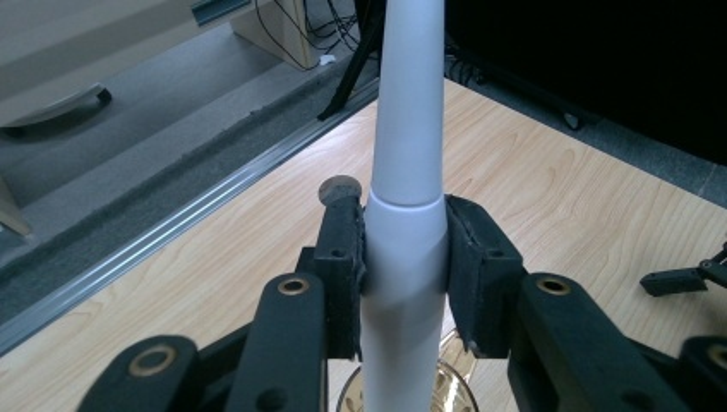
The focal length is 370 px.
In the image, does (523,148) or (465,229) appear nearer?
(465,229)

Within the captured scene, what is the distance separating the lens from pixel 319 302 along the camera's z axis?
6.7cm

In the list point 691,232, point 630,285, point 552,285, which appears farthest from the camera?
point 691,232

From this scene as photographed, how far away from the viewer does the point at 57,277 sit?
1.090m

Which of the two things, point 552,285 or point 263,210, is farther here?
point 263,210

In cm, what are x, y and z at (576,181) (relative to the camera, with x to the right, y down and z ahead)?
(23.5, -2.8, 40.8)

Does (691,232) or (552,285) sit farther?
(691,232)

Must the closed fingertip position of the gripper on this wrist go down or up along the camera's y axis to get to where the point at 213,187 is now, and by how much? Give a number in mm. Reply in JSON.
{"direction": "up", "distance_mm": 69}

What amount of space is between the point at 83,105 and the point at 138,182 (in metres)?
0.608

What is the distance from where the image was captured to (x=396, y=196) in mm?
86

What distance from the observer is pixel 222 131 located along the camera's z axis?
55.39 inches

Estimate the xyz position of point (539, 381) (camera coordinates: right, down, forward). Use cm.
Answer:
(3.2, 3.2, 6.7)

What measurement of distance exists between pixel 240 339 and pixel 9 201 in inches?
63.54

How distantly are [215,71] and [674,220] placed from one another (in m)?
1.723

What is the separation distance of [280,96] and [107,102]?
757 mm

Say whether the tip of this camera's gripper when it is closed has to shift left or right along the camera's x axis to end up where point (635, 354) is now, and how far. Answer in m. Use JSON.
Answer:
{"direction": "right", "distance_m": 0.030}

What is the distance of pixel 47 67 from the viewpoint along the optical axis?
3.288 feet

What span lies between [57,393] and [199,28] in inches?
47.64

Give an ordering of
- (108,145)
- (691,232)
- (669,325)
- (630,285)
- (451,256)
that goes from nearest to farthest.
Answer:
1. (451,256)
2. (669,325)
3. (630,285)
4. (691,232)
5. (108,145)

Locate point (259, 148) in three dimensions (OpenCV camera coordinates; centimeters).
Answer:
(-37.9, -21.0, 135.5)

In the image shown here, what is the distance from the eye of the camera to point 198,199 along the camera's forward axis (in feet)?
4.028

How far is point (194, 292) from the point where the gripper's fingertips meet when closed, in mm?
308

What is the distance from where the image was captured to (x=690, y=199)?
38.3cm

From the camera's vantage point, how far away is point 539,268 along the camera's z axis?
34.8 centimetres

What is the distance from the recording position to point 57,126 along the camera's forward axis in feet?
4.893

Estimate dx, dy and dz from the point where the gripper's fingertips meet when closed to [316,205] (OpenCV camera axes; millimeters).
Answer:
(-62, -9, 298)

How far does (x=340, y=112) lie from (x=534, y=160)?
1067mm
